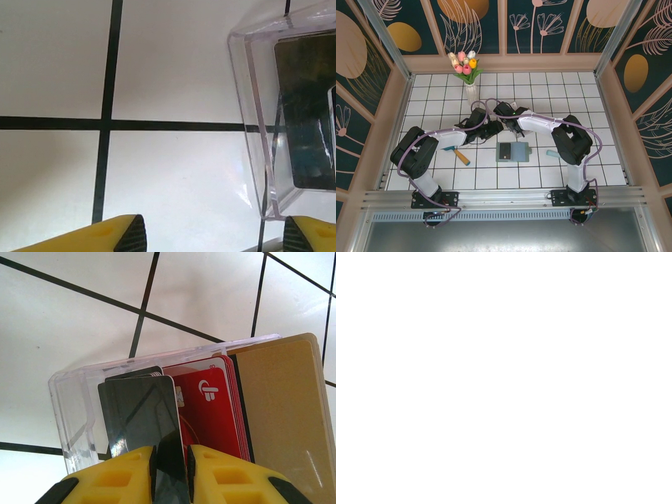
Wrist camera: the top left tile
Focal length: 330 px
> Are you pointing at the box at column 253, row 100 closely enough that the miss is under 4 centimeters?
Yes.
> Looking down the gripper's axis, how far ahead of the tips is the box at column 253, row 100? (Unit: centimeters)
Approx. 8.7 centimeters.
